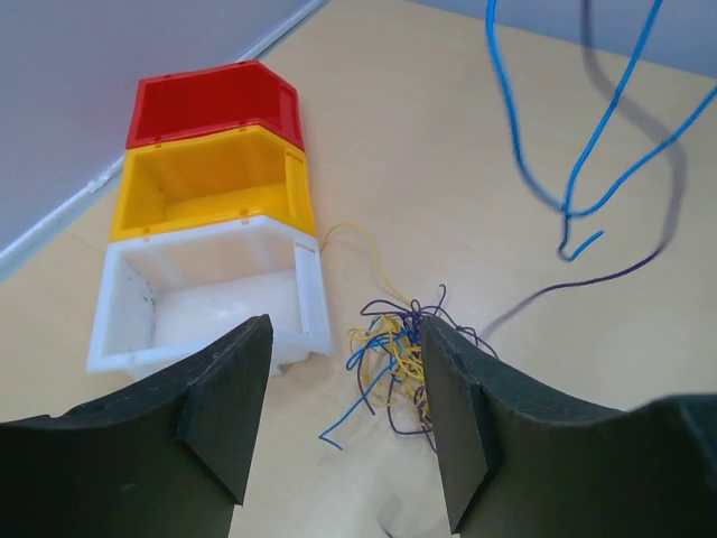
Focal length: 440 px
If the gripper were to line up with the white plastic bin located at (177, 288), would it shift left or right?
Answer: Looks like left.
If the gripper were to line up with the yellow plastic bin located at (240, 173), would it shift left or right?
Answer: Looks like left.
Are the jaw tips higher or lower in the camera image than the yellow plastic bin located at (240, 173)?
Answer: The jaw tips are lower in the camera image.
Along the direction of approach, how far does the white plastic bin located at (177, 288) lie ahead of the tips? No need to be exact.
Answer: About 18 cm along the axis.
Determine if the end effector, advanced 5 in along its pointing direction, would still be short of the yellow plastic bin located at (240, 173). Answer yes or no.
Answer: yes
